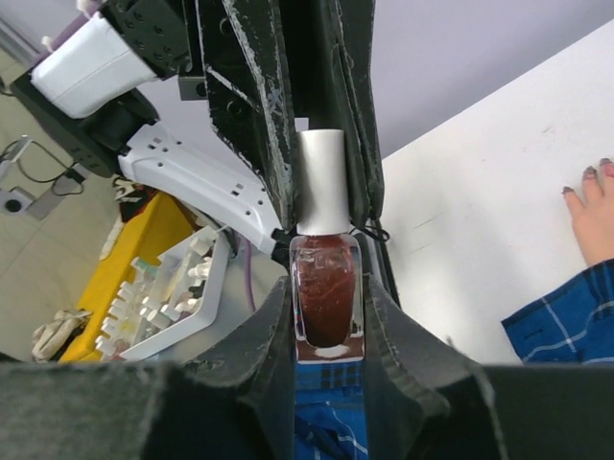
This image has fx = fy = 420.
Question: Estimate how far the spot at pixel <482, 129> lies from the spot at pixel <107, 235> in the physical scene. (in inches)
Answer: 117.3 in

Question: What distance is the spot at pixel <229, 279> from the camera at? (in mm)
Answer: 790 mm

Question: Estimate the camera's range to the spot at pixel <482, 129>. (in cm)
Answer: 60.4 cm

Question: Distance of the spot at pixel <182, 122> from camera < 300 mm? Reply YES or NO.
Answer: NO

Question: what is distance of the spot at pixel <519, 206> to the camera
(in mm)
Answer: 466 mm

